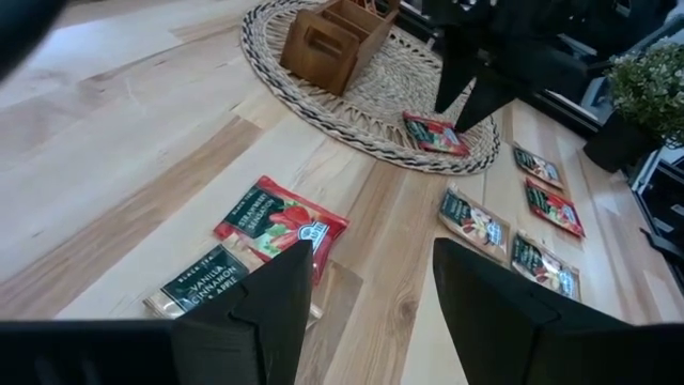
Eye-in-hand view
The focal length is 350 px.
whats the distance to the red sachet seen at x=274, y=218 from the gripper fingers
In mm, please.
I'd put it at 152 millimetres.

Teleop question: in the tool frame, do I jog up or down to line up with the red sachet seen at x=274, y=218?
The gripper should go down.

